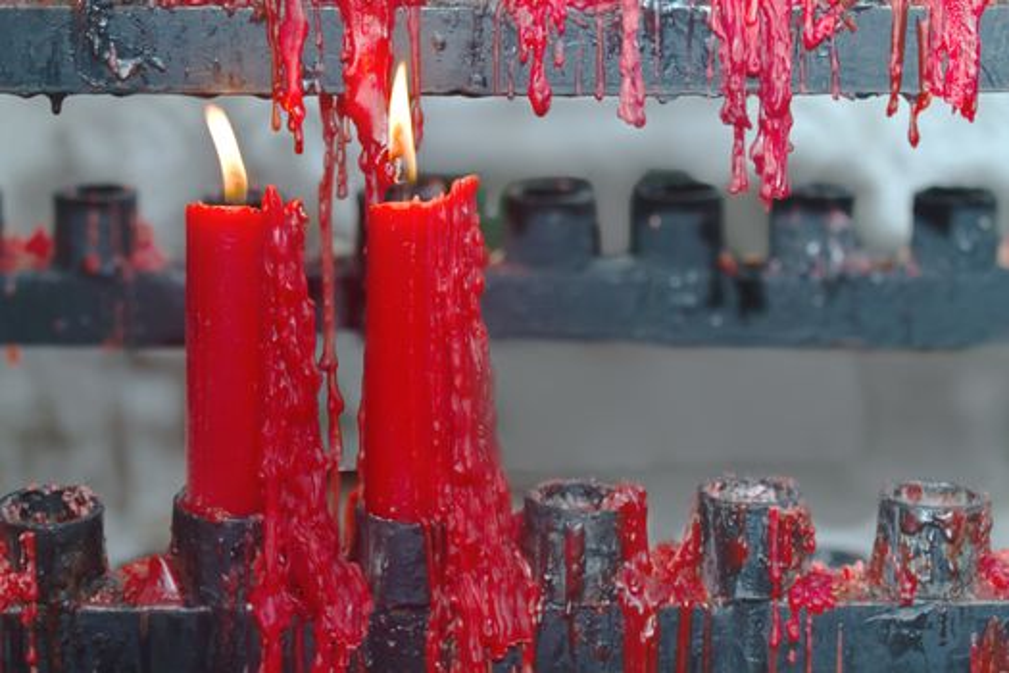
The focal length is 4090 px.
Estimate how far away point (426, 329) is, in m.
1.183
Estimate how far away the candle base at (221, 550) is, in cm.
121.3
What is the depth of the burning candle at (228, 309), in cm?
119.5
